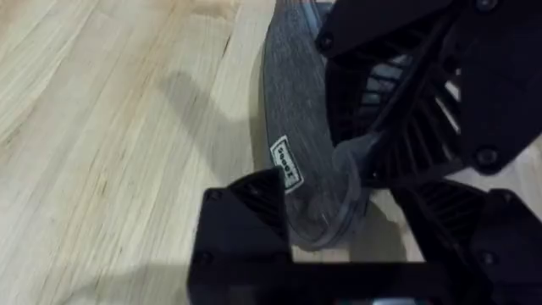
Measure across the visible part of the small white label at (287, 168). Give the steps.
Actual size ~ 3.7 cm
Edges: (277, 141), (295, 188)
Apparent size = sqrt((295 - 277)**2 + (188 - 141)**2) = 50 px
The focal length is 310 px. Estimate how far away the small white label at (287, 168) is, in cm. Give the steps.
Depth = focal length * actual size / apparent size = 310 * 3.7 / 50 = 22.9 cm
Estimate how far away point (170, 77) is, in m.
0.29
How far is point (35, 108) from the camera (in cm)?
26.4
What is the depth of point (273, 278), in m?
0.11
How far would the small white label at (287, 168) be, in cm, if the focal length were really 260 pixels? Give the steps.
Depth = focal length * actual size / apparent size = 260 * 3.7 / 50 = 19.2 cm
